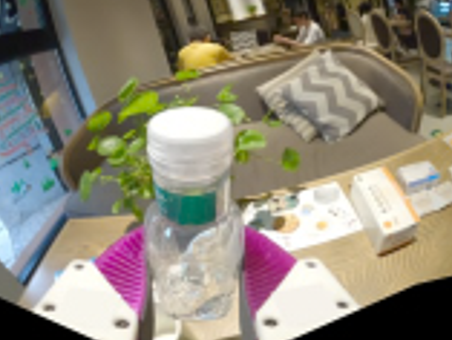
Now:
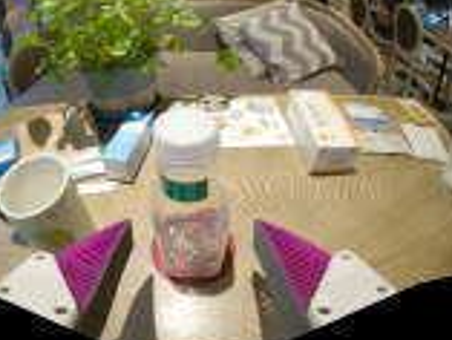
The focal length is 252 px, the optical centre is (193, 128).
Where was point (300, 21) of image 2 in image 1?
[338, 71]
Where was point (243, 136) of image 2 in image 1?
[316, 233]
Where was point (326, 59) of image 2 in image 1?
[370, 103]
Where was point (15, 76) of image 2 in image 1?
[69, 171]
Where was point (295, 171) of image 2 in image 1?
[365, 256]
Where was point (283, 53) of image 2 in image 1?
[329, 110]
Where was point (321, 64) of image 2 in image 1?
[366, 111]
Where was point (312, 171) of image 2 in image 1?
[379, 252]
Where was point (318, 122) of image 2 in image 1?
[381, 208]
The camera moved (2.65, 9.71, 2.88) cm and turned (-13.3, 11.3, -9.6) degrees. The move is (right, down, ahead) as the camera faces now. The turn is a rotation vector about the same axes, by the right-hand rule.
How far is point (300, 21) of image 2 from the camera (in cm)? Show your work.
Same point in image 1: (338, 71)
Lens distortion: too large to triangulate
Depth: about 108.9 cm
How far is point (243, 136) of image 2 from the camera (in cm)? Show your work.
Same point in image 1: (316, 233)
Lens distortion: too large to triangulate
Depth: about 39.7 cm
